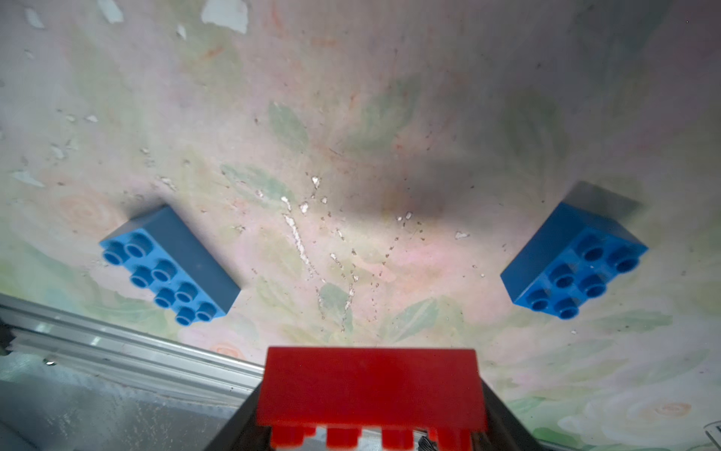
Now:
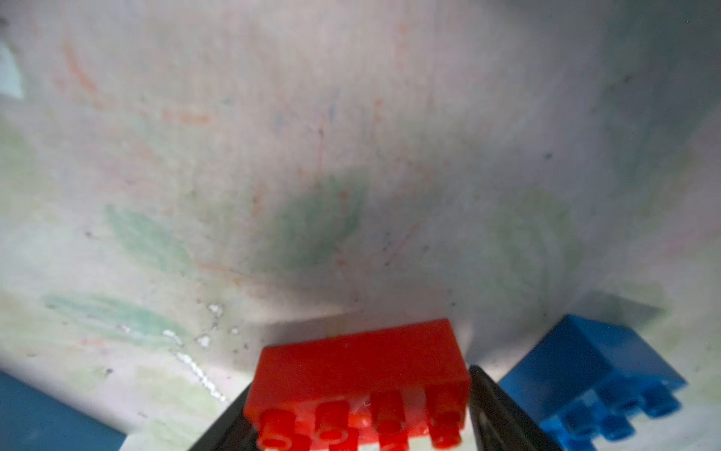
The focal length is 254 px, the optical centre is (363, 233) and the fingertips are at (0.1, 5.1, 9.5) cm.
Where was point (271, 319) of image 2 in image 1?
[348, 192]
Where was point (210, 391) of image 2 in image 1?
[300, 253]
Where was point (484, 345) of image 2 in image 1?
[494, 228]
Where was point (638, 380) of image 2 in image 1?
[606, 239]
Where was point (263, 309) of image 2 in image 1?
[345, 182]
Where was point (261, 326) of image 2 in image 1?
[341, 197]
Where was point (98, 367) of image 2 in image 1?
[237, 225]
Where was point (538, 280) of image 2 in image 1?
[536, 169]
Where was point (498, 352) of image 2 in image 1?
[507, 237]
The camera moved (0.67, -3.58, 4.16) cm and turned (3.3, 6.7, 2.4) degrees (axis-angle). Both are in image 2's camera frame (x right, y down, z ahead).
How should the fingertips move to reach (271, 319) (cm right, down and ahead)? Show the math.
Same point in image 1: (348, 192)
Lens distortion: small, but non-square pixels can throw off triangulation
Estimated depth ≈ 7.9 cm
Right of the camera ≈ -2.9 cm
Down from the camera ≈ 2.5 cm
From the fingertips = (right, down, depth) - fingertips = (-2.9, 2.5, 7.9) - (0.1, 5.1, 9.5) = (-3.0, -2.6, -1.6) cm
Between the fingers? no
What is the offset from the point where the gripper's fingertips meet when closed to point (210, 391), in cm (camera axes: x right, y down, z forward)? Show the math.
Same point in image 1: (300, 253)
Lens distortion: small
With the camera's turn undone = (300, 253) rotated by (-3.3, -6.7, -2.4) degrees = (268, 272)
Parallax in y = 272 - 391 = -119 px
Pixels from centre = 272 - 233 = 39 px
Depth = (focal length * move down - pixels from centre * move ahead) / parallax = (254 * (-3.58) - 39 * 4.16) / (-119) = (-909.32 - 162.24) / (-119) = -1071.56 / (-119) = 9.0 cm
Right of the camera ≈ -5.5 cm
Down from the camera ≈ 5.2 cm
From the fingertips = (right, down, depth) - fingertips = (-5.5, 5.2, 9.0) - (0.1, 5.1, 9.5) = (-5.6, 0.1, -0.5) cm
Between the fingers? no
